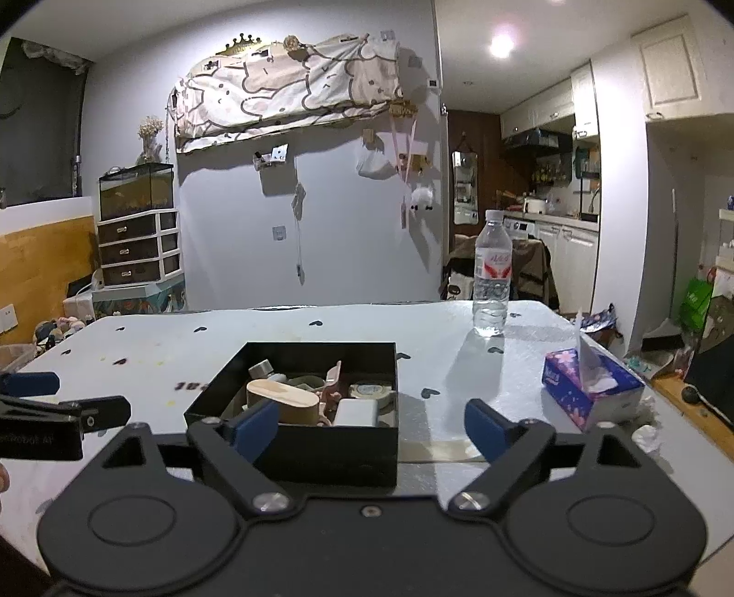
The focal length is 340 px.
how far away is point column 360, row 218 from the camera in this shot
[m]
The distance from the camera to point column 360, row 218 is 1.3 m.
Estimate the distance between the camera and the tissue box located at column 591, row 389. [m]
Measured from the camera, the tissue box located at column 591, row 389 is 0.3 m away.
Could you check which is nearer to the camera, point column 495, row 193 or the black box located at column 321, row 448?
Between the black box located at column 321, row 448 and point column 495, row 193, the nearer to the camera turns out to be the black box located at column 321, row 448.
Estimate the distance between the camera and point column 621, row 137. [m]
Relative to the camera, point column 621, row 137 sits at a depth of 1.3 m.
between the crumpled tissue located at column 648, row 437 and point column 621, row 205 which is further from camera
In this photo, of the crumpled tissue located at column 648, row 437 and point column 621, row 205, the more distant one is point column 621, row 205.
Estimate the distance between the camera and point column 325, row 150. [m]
The z-distance from the camera to point column 325, row 150 is 1.2 m.
